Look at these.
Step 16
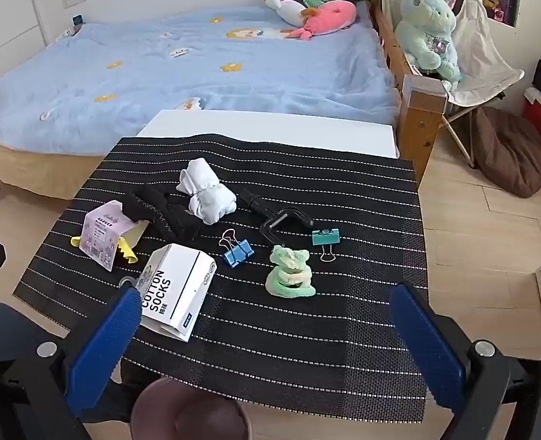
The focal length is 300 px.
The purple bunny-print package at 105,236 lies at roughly 26.7 cm from the camera.
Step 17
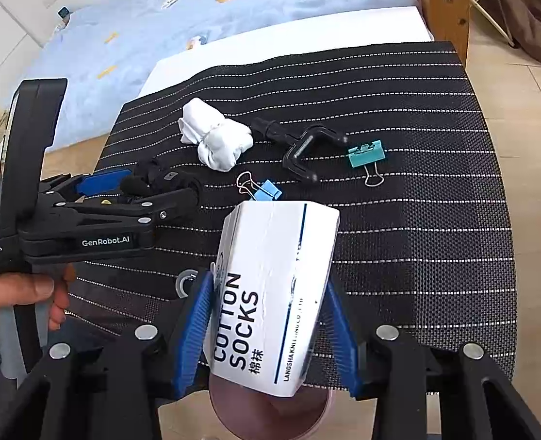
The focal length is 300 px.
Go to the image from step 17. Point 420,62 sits 22.3 cm from the camera.
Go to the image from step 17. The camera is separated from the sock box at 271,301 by 9.4 cm.
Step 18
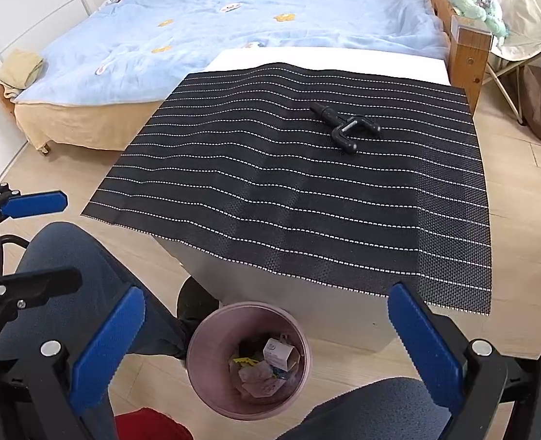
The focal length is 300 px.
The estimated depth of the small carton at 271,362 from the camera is 58.7 cm.
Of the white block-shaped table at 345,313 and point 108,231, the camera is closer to the white block-shaped table at 345,313.
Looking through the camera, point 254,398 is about 54.8 cm away.
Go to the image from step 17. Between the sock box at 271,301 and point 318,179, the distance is 13.0 cm.
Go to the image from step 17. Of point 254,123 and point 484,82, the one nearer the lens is point 254,123.
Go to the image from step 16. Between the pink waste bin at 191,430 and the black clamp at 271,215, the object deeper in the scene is the pink waste bin.
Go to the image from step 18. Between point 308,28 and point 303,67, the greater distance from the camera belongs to point 308,28.
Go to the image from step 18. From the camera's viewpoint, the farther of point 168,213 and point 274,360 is point 274,360.
